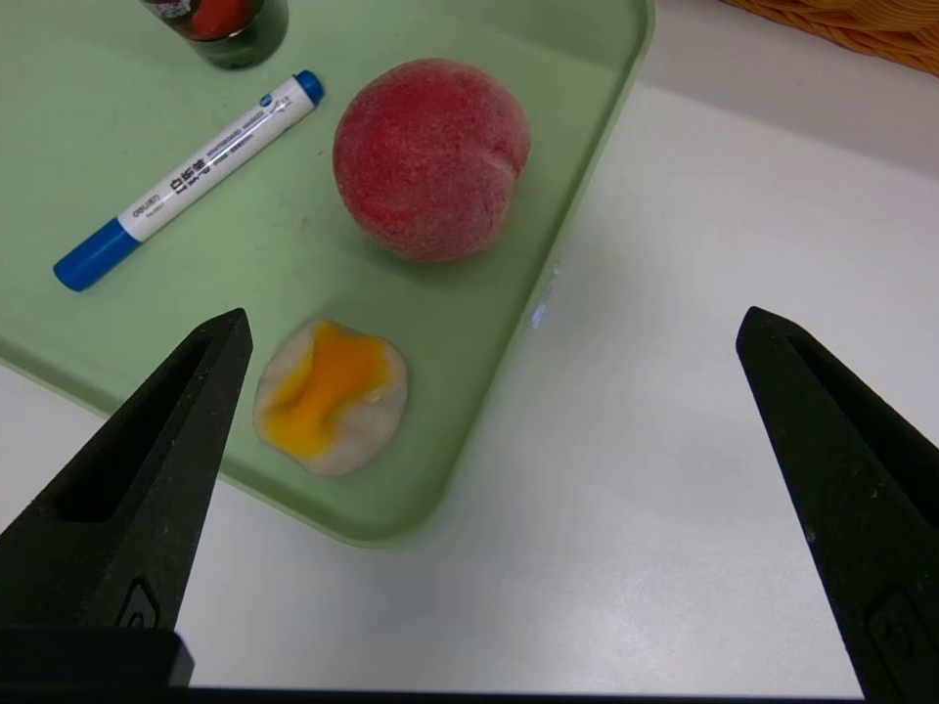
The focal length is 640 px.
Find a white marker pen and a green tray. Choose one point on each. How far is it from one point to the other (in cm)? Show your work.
White marker pen: pixel (290, 101), depth ≈ 27.4 cm
Green tray: pixel (4, 113), depth ≈ 31.1 cm
Gap across the image ≈ 15.1 cm
Depth gap = 31.1 - 27.4 = 3.7 cm
Distance = sqrt(gap across the image^2 + depth gap^2) = sqrt(15.1^2 + 3.7^2) = 15.5 cm
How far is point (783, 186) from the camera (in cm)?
25.8
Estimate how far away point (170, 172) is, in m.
0.295
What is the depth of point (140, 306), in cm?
29.1
